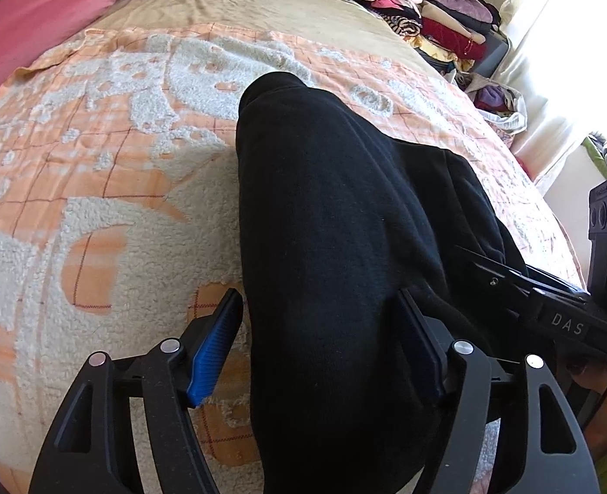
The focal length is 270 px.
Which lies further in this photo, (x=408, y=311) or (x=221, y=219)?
(x=221, y=219)

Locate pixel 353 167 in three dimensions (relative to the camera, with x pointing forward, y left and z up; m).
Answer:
(0.121, -0.024, 0.037)

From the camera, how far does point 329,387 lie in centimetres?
7.9

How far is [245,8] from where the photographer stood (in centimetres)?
45.7

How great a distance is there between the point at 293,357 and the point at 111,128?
0.762ft

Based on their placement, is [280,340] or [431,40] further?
[431,40]

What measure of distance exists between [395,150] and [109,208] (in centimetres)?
19.7

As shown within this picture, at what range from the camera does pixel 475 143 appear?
35.7 cm

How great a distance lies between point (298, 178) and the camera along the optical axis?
4.32 inches

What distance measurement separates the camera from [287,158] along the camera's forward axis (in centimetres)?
11.4

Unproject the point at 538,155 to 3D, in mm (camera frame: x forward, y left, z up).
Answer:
(1010, -1333, 490)

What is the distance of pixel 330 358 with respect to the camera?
0.084m

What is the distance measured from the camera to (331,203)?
0.108 meters

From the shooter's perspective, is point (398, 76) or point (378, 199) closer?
point (378, 199)

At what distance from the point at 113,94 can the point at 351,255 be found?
0.931 ft

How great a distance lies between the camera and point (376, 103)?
12.26 inches

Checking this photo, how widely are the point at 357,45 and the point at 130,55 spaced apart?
1.562ft

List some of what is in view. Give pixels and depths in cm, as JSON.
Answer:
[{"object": "folded black garment", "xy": [336, 220], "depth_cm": 10.6}]
